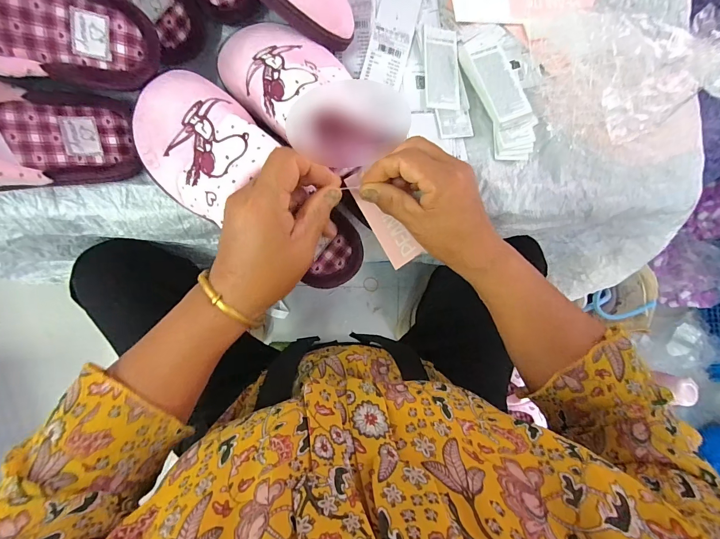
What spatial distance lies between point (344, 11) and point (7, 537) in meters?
0.47

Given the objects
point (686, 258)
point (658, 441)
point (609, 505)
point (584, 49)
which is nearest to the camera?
point (609, 505)

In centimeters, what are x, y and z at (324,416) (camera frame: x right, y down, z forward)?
(-2.5, 10.4, 24.5)

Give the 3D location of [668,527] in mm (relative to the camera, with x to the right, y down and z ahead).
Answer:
(154, 129, 174)

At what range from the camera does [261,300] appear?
0.26 meters

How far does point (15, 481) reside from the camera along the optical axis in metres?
0.22

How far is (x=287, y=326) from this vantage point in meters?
0.86

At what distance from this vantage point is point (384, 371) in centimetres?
33.9

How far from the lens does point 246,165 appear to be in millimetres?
281

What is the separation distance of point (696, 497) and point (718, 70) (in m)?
0.45

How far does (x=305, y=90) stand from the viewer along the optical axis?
0.29 metres

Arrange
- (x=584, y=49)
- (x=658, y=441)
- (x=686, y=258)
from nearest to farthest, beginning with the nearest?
(x=658, y=441)
(x=584, y=49)
(x=686, y=258)

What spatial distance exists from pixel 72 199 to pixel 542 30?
0.52 m

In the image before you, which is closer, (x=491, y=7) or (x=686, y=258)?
(x=491, y=7)

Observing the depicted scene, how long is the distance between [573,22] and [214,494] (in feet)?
1.75

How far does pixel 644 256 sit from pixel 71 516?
0.68 meters

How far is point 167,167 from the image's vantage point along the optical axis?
0.994 ft

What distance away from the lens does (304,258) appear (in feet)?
0.88

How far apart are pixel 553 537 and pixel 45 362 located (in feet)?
3.56

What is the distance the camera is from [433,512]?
0.18 meters

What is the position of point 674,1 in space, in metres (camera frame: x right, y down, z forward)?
(0.381, -0.325, 0.422)

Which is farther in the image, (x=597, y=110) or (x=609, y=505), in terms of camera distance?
(x=597, y=110)

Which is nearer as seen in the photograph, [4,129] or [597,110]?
[4,129]
